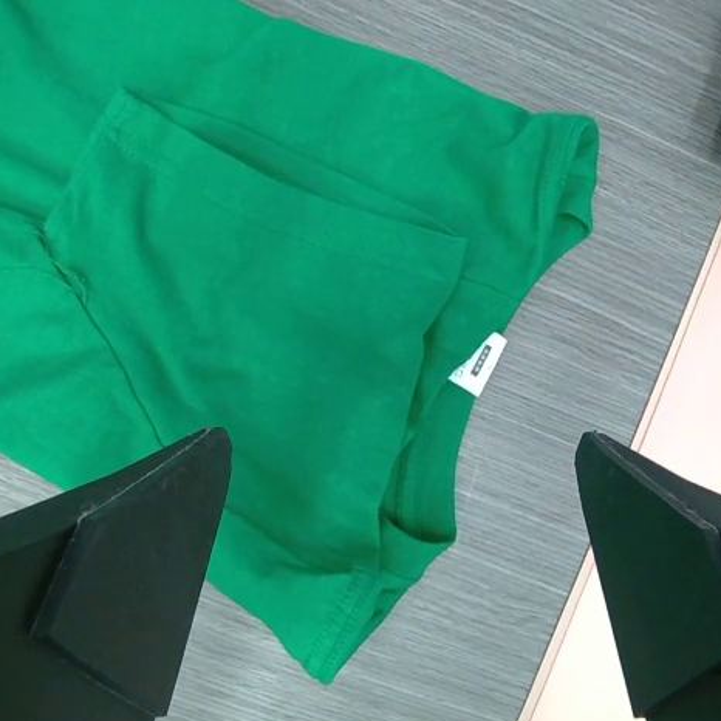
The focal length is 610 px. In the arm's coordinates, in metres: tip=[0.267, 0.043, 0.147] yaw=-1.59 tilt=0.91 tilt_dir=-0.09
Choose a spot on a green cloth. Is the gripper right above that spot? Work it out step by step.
Green cloth: at (200, 212)
Spot straight below the gripper: (377, 420)
Gap right in the image ≈ -0.078 m
Gap up in the image ≈ 0.089 m
Image right, in the arm's axes = (cos(yaw), sin(yaw)) = (cos(-1.59), sin(-1.59)) = (-0.019, -1.000)
Image up, in the arm's axes = (-sin(yaw), cos(yaw)) = (1.000, -0.019)
Move = gap right × image right + gap up × image up = -0.078 × (-0.019, -1.000) + 0.089 × (1.000, -0.019) = (0.090, 0.076) m
New position = tip + move = (0.267, 0.043) + (0.090, 0.076) = (0.357, 0.119) m
Length of the move = √(0.090² + 0.076²) = 0.118 m
Lined up (within 0.02 m)? 0.118 ≥ 0.02, so no
